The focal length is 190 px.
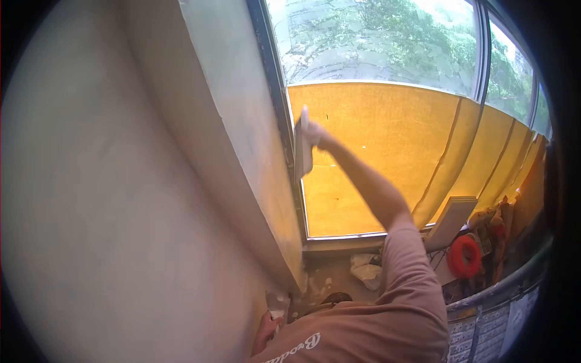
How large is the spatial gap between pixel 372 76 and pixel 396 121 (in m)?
0.24

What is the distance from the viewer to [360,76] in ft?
1.85

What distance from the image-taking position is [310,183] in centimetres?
103.7

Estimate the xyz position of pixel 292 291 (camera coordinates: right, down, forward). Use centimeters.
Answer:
(14.9, 82.2, 130.6)

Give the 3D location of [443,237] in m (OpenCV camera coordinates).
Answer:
(1.504, 0.442, 1.087)

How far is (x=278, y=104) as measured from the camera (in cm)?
67.4

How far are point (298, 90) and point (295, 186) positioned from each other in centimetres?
54.5

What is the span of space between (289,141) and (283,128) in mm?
67

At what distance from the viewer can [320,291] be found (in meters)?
1.40

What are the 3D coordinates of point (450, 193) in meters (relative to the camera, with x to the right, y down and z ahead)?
(1.178, 0.040, 0.810)

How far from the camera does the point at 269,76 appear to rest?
58.8cm

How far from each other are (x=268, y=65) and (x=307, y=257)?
1.52 meters

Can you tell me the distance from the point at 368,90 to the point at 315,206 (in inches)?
31.21

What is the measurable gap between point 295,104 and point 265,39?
0.29m

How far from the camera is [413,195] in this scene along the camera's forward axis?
0.96 metres

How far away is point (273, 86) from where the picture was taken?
620 millimetres

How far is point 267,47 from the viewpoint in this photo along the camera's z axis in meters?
0.49

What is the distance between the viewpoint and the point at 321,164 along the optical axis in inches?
37.26
